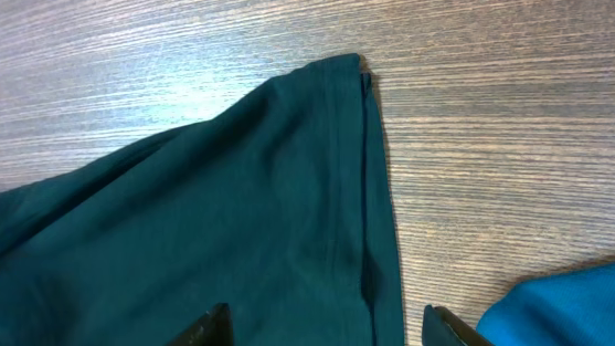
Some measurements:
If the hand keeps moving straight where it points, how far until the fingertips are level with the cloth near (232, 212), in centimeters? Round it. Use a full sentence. The approach-axis offset between the TCP and the cloth near (232, 212) is 12 centimeters.
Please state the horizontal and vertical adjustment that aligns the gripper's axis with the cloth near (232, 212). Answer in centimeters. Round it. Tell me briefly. Shift 6 centimeters to the left and 3 centimeters down.
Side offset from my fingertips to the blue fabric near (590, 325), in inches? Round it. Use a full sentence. The lateral move that lines the hand up with the blue fabric near (590, 325) is 4 inches to the right.
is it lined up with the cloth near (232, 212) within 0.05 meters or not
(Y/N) N
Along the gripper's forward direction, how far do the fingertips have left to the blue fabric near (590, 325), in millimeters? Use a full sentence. The axial distance from the jaws to the blue fabric near (590, 325) is 40 millimeters.
